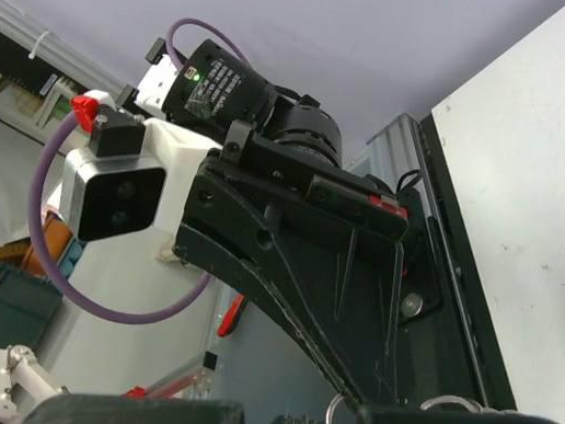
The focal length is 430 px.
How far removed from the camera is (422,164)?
0.607 m

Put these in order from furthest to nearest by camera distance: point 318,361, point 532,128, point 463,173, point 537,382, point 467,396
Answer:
1. point 463,173
2. point 532,128
3. point 467,396
4. point 537,382
5. point 318,361

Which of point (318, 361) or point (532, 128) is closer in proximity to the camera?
point (318, 361)

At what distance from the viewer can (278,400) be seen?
61.1 centimetres

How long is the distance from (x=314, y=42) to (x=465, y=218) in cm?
35.7

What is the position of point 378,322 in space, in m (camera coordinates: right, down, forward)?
(0.037, 0.043, 0.168)

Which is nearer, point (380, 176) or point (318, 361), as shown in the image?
point (318, 361)

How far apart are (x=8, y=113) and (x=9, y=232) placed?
24.57 inches

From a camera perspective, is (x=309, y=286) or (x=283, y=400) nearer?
(x=309, y=286)

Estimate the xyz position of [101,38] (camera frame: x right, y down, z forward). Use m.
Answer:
(-0.275, -0.263, 0.654)

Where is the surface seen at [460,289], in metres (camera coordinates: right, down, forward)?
(0.191, 0.083, 0.455)

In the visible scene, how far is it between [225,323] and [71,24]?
56.0 centimetres

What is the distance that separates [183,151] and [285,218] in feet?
0.198

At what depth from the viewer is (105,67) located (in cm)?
68.7

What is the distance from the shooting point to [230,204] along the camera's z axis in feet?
0.599

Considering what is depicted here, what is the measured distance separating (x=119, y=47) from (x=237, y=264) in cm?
59.3

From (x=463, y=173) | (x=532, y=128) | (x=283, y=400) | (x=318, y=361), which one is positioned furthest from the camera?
(x=283, y=400)

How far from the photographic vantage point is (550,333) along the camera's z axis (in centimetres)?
35.9

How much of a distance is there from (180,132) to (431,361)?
360 millimetres

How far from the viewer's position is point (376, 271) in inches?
7.52

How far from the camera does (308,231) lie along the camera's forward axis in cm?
18.9

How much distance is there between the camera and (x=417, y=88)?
70.4 cm

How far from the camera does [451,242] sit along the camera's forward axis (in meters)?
0.500
